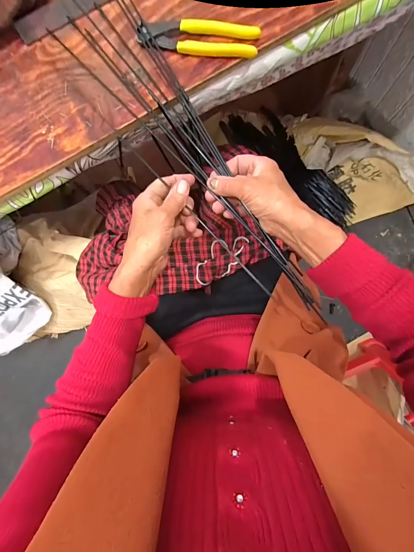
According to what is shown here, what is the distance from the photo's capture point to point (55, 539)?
5.20 inches

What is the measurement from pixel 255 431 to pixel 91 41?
0.531m

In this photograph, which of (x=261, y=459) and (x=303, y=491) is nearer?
(x=303, y=491)

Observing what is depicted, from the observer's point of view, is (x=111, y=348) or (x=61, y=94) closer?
(x=111, y=348)

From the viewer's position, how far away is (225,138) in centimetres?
117.0

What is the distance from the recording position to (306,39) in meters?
0.366

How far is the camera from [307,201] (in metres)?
1.086

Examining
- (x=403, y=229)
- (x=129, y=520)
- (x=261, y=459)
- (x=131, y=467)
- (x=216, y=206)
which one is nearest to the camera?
(x=129, y=520)

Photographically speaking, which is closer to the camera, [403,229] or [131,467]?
[131,467]

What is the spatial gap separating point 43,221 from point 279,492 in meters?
0.789

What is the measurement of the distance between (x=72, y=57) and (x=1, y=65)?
0.123 meters

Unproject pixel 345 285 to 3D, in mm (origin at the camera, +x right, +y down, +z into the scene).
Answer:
(156, 10, 293)

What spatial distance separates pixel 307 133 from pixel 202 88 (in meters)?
0.707

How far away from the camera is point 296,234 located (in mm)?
300

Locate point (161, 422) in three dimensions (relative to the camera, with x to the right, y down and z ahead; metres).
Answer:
(-0.033, 0.106, 0.189)

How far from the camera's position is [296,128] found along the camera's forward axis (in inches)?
37.14

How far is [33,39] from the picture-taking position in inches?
15.12

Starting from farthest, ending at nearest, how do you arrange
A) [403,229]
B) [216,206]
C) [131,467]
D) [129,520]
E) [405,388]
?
[403,229] → [216,206] → [405,388] → [131,467] → [129,520]

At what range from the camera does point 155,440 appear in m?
0.175

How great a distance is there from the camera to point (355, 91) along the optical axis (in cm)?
101.2

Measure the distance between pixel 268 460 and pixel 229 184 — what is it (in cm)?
28.0

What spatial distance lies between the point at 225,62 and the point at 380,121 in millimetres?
955

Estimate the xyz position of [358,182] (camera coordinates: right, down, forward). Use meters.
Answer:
(0.595, -0.368, 1.025)
